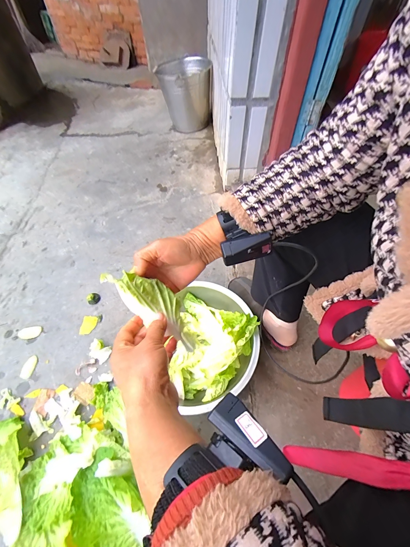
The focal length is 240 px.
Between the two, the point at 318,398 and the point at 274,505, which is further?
the point at 318,398

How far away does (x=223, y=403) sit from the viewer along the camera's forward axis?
0.209 m

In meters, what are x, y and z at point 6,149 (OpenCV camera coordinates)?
(-1.191, -0.745, 1.451)

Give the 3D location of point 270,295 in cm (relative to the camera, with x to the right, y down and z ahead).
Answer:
(15.4, 5.2, 57.1)

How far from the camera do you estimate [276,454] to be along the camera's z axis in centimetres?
17.7

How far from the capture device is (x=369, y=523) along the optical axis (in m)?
0.209

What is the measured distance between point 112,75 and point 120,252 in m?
2.101

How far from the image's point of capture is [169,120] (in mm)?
1590

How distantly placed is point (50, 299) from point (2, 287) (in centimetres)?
20.9

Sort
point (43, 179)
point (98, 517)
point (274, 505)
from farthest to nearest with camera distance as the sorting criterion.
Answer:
1. point (43, 179)
2. point (98, 517)
3. point (274, 505)

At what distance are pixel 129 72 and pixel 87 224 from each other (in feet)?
6.067

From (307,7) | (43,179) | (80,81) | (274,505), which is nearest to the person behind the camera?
(274,505)

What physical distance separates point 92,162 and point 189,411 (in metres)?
1.411

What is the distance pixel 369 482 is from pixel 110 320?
0.738m

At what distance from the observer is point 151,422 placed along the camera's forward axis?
20.0 centimetres

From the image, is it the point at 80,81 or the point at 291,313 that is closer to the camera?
the point at 291,313

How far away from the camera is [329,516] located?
0.217 metres

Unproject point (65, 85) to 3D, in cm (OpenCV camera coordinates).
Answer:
(-120.5, -162.9, 209.7)

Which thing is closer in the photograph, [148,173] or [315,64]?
[315,64]

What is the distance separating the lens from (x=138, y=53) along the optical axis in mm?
2155

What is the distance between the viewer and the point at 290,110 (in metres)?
0.834

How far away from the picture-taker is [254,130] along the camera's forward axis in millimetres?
910

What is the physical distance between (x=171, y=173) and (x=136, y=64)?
1747 mm
